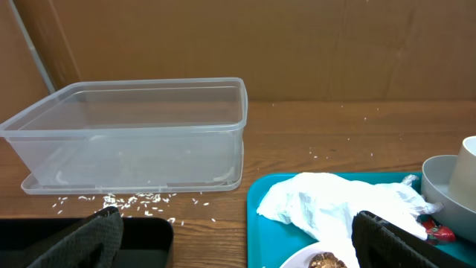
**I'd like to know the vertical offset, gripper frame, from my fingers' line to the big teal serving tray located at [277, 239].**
15.1 centimeters down

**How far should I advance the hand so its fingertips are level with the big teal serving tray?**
11.9 centimeters

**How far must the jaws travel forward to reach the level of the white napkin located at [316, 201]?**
13.4 centimeters

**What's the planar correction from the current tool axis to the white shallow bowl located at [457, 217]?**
22.9 centimeters to the right, 11.6 centimeters down

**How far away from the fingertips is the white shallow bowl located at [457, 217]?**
28.2 centimeters

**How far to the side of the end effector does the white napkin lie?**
8.5 centimeters to the right

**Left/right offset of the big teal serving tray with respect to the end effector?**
4.3 centimeters to the right

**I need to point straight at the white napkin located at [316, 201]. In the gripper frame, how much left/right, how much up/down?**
8.5 centimeters to the right, 10.9 centimeters down

